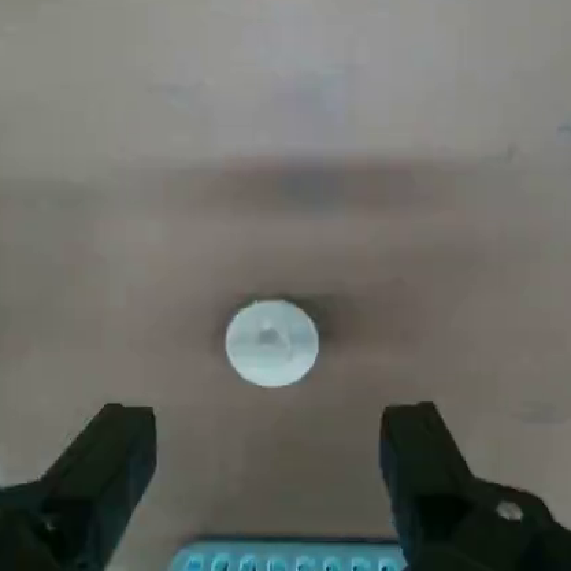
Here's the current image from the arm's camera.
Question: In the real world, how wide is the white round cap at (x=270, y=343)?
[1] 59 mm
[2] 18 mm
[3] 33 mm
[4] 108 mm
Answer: [1] 59 mm

